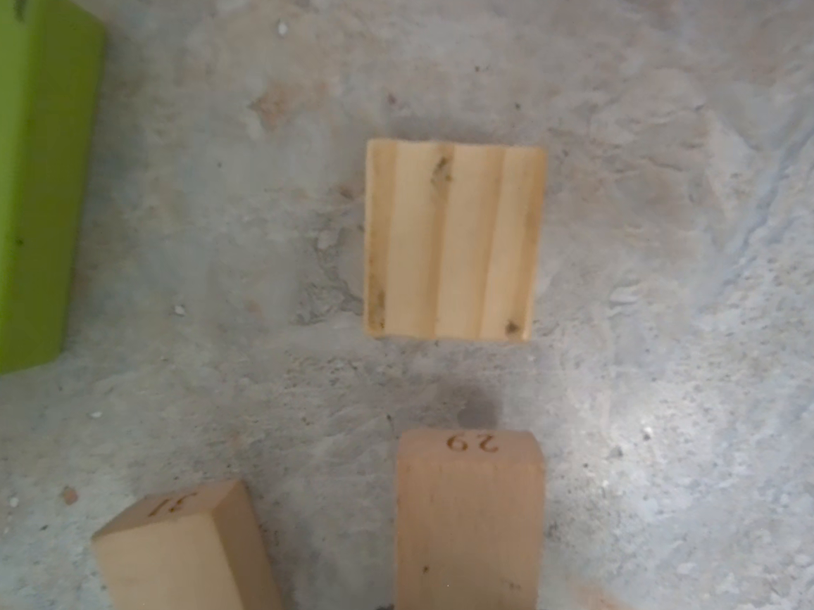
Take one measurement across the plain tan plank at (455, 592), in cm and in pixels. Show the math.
Physical size ≈ 2.5 cm
Opposite edges: (395, 592), (538, 594)
Apparent size = sqrt((538 - 395)^2 + (594 - 592)^2) = 143 px
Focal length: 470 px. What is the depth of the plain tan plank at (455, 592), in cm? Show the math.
Depth = focal length * physical size / apparent size = 470 * 2.5 / 143 = 8.2 cm
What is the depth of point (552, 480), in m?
0.103
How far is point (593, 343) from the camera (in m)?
0.097
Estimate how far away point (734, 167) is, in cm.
9.1
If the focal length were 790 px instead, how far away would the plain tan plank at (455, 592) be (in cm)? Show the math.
Depth = focal length * physical size / apparent size = 790 * 2.5 / 143 = 13.8 cm
